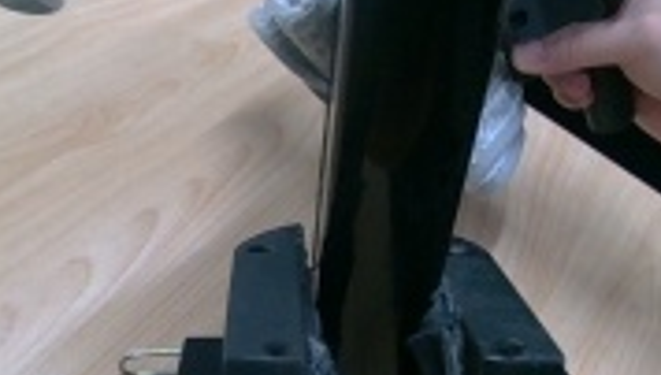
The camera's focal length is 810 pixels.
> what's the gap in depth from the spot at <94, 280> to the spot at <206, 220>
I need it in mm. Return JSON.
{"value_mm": 56}
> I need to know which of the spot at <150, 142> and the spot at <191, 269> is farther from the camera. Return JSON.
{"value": "spot at <150, 142>"}
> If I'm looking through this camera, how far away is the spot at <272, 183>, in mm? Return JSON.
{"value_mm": 427}
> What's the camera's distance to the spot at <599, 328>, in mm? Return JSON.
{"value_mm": 449}
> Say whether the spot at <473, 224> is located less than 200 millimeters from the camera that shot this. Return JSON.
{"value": false}
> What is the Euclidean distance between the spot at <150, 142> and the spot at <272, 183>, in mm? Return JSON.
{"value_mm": 67}
